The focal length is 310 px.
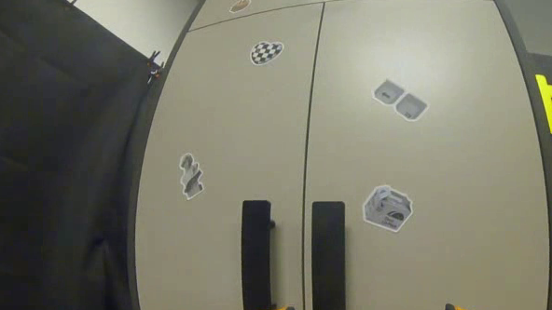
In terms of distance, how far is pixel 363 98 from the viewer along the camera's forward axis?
0.320 meters

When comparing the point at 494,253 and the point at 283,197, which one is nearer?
the point at 494,253

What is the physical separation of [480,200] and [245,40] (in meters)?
0.402

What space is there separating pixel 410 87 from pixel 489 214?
17.9cm

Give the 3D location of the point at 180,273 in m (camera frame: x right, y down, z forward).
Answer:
(-0.131, 0.159, 0.339)

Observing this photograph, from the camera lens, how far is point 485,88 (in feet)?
0.869

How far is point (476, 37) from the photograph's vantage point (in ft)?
0.954

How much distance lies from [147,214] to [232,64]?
261 millimetres

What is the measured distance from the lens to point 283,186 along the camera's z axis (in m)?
0.321

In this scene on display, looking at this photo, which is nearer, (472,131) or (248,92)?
(472,131)

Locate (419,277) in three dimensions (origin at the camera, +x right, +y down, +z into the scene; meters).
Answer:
(0.128, 0.132, 0.233)

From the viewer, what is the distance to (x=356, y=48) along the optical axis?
0.349m

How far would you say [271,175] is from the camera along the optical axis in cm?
33.1

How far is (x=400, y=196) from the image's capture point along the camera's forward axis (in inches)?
10.51

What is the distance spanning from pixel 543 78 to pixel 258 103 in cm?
107.4

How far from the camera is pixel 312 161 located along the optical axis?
1.040 feet

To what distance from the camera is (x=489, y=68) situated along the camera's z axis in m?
0.271

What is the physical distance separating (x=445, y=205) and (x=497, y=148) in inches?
3.52

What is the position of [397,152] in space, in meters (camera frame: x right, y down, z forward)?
(0.122, -0.004, 0.283)

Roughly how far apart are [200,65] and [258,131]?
186 mm

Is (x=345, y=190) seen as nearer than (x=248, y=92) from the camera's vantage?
Yes
